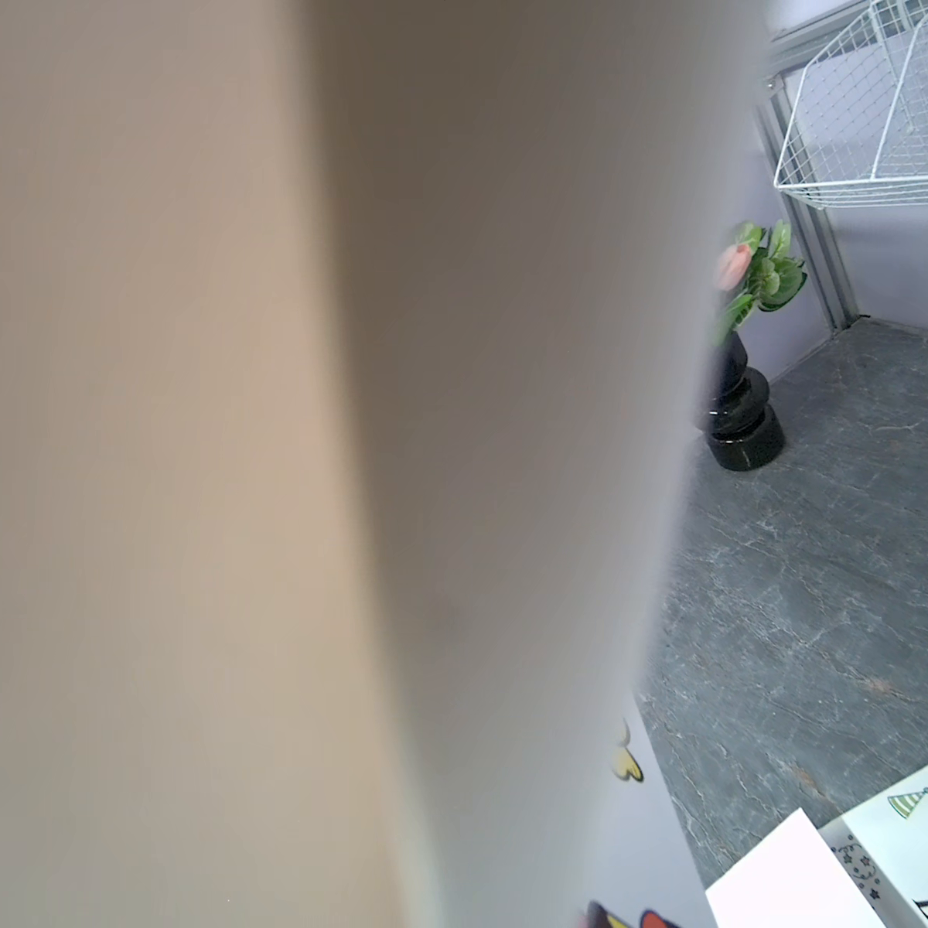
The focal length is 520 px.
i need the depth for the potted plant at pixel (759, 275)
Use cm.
roughly 55.9cm
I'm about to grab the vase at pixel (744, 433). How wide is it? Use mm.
roughly 76mm
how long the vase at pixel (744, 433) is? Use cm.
roughly 16.2cm
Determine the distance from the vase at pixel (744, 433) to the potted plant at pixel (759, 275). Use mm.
roughly 203mm
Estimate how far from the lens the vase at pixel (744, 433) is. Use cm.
roughly 68.1cm
